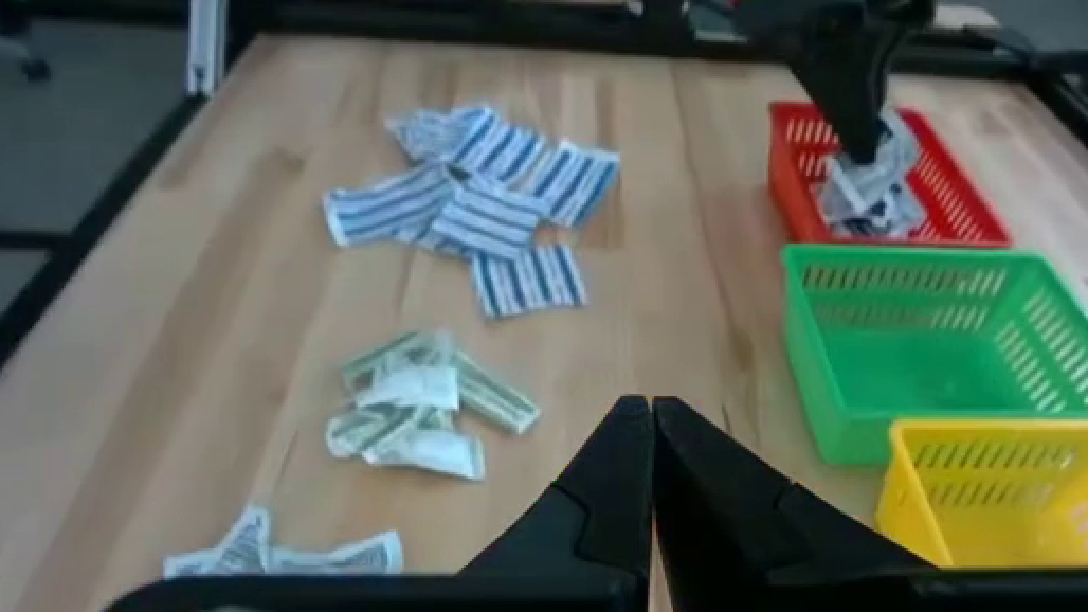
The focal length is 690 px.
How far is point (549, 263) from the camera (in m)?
0.423
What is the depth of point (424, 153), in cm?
48.7
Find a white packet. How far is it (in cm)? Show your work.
Pixel: (445, 454)
Opposite edges: (385, 445), (483, 459)
Span in the image = sqrt((483 - 385)^2 + (459 - 445)^2) = 99 px
Actual span: about 4.5 cm
Distance from the camera = focal length * actual span / span in the image = 690 * 4.5 / 99 = 31.4 cm
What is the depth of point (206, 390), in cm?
33.9
